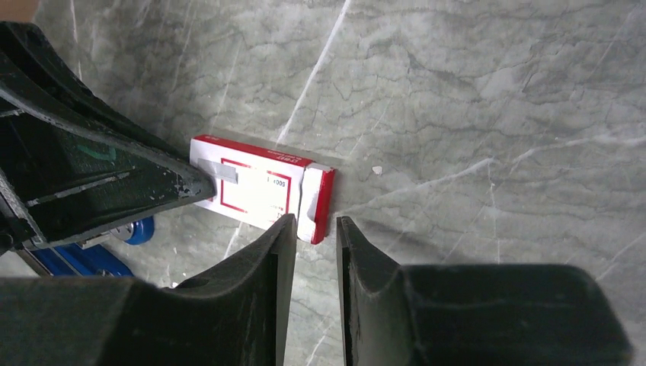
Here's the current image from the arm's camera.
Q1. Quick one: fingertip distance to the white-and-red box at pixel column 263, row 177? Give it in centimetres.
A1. 3.7 cm.

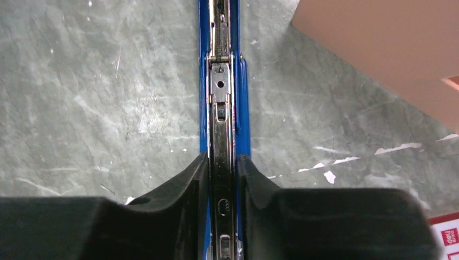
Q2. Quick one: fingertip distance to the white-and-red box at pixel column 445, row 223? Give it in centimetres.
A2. 14.4 cm.

